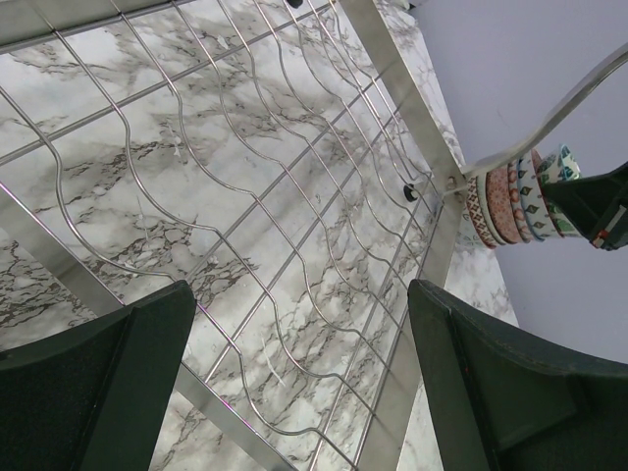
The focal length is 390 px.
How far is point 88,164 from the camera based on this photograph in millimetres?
210

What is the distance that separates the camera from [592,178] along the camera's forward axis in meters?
0.369

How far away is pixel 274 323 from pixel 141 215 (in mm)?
118

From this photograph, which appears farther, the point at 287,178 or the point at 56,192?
the point at 287,178

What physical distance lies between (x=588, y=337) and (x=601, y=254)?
0.155 metres

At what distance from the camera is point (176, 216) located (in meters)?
0.243

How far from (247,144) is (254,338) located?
14.8 cm

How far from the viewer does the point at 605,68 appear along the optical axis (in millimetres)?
334

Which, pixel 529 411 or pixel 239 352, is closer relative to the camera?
pixel 529 411

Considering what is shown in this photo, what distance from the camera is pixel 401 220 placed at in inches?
18.35

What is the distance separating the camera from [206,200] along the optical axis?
0.263 metres

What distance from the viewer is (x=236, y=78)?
314 mm

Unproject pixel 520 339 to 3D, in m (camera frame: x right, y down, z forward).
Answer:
(0.046, 0.022, 0.087)

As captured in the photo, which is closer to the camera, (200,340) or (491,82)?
(200,340)

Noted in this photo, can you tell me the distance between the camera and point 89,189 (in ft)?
0.680

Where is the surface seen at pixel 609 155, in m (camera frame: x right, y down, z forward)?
(0.472, -0.138, 0.615)

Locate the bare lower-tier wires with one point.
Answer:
[255,196]

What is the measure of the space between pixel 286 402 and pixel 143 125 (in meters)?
0.209
